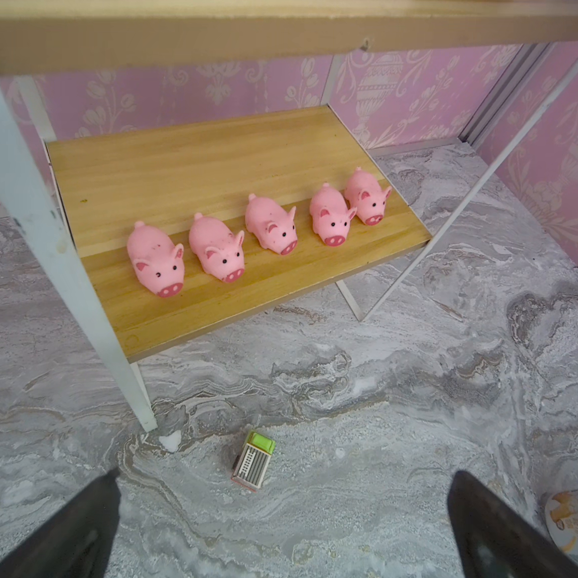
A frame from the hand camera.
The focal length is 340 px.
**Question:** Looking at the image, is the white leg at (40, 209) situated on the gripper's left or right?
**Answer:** Left, no doubt.

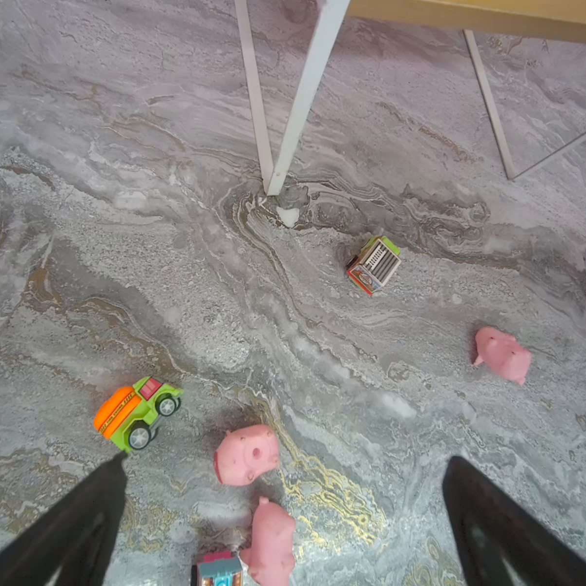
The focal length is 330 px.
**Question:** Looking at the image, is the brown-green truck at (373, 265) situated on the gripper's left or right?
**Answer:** Right, no doubt.

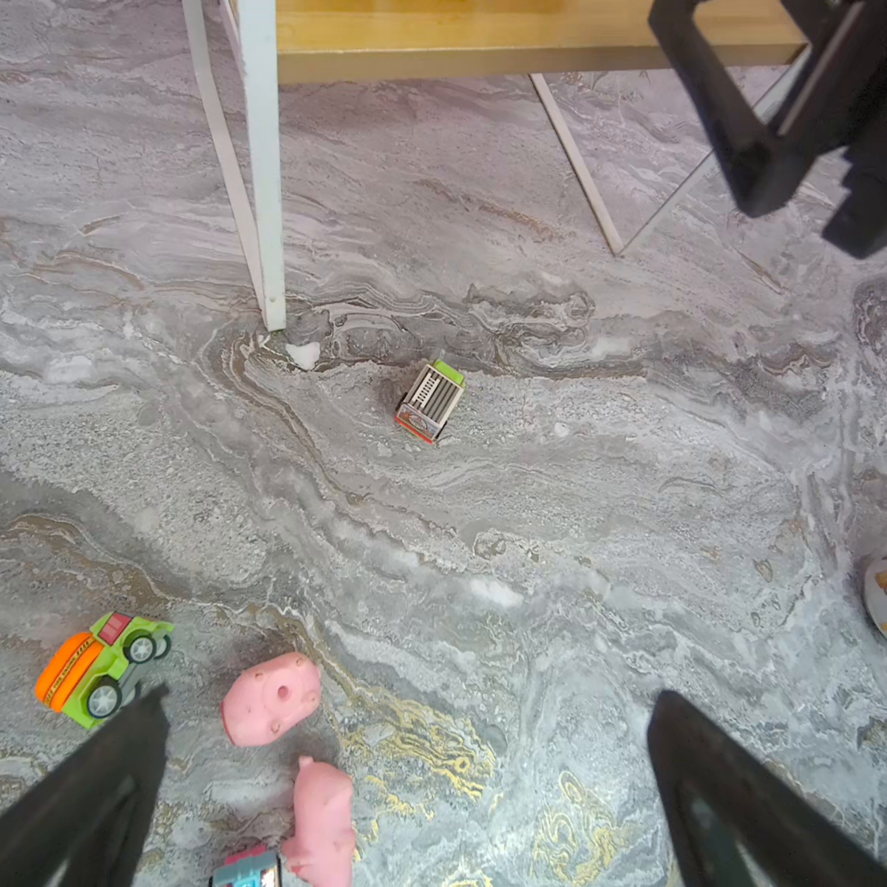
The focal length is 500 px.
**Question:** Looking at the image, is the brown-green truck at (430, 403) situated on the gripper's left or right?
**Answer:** Right, no doubt.

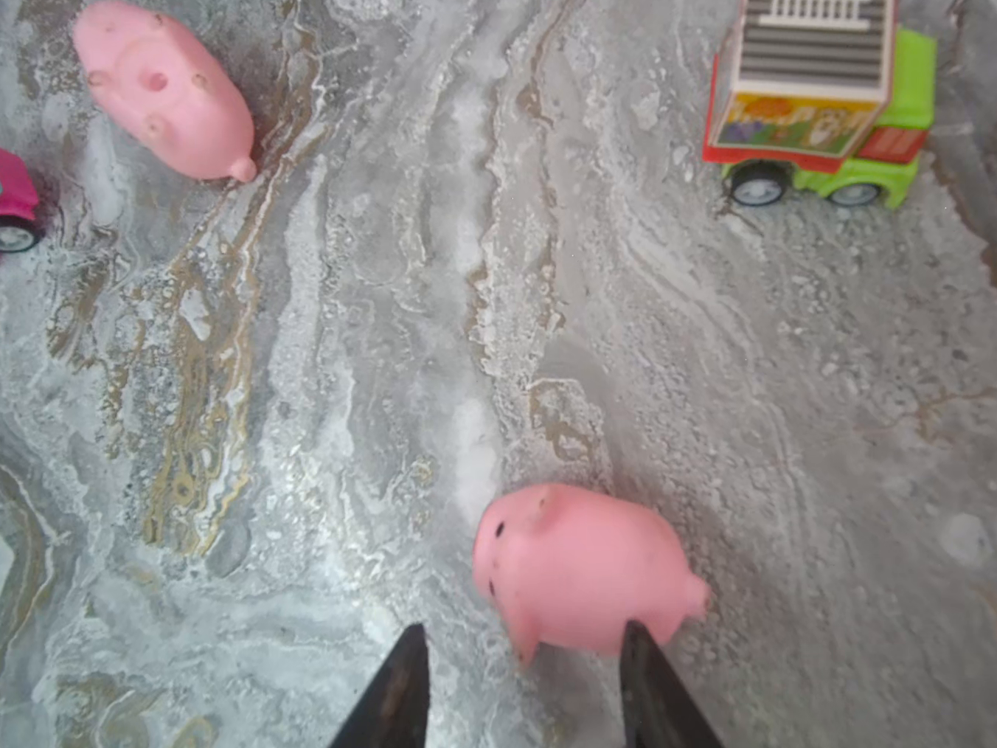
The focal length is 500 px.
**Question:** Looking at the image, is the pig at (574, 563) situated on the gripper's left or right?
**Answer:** Right, no doubt.

